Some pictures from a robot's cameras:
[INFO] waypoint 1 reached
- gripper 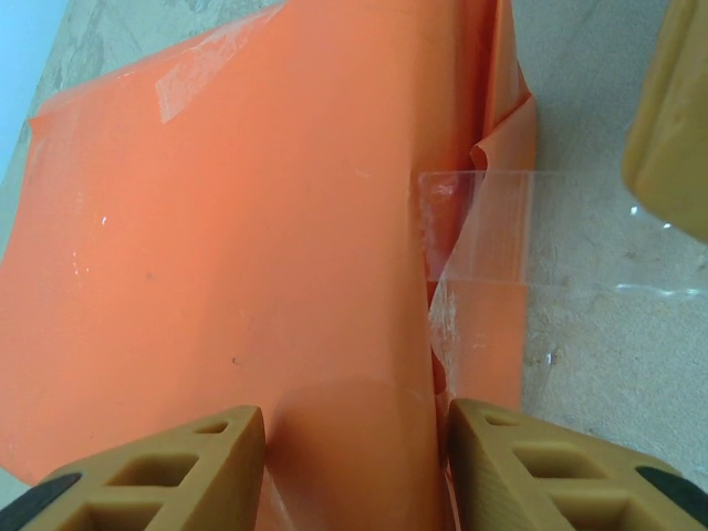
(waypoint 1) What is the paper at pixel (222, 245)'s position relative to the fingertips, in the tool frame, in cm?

3.4 to the left, 2.7 up and 3.2 forward

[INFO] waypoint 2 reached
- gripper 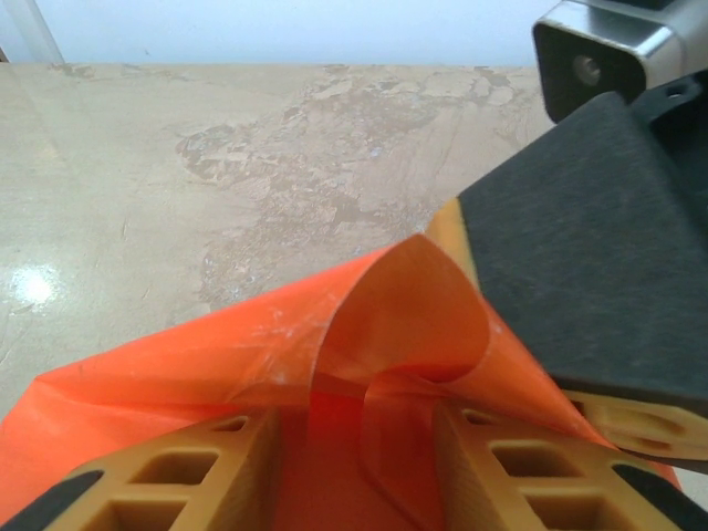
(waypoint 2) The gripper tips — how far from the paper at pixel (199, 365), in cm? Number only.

3.6

